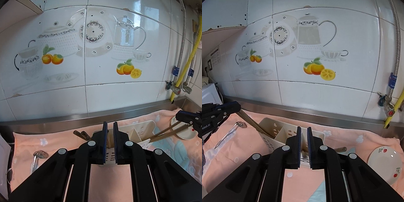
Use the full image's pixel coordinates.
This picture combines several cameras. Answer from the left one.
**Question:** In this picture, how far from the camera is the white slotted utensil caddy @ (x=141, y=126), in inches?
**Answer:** approx. 11.0 in

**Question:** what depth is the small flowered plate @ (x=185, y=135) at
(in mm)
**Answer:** approx. 330 mm

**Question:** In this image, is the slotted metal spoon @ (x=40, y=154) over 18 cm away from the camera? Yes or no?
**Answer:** yes

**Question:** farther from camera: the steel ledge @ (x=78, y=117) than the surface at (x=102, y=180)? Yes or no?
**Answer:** yes

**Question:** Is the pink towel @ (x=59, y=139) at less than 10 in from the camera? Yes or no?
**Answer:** no

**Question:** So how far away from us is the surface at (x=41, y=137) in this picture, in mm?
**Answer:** approx. 321 mm

